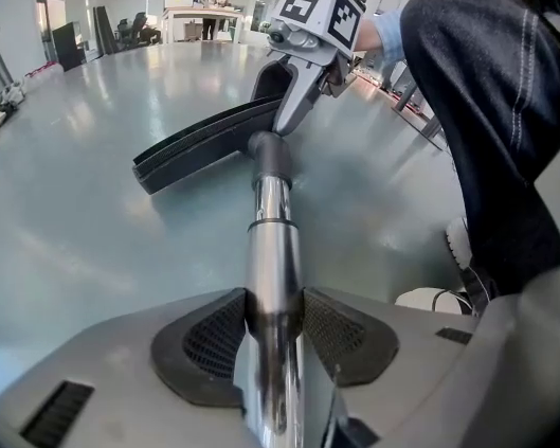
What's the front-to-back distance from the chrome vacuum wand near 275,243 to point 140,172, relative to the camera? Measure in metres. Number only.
0.022
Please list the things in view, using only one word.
Equipment
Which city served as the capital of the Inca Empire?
The capital of the Inca Empire was Cusco.
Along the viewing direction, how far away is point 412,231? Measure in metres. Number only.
0.271
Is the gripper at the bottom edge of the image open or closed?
Closed on an object
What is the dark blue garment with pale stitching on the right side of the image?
A pair of jeans
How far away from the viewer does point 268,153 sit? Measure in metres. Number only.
0.170
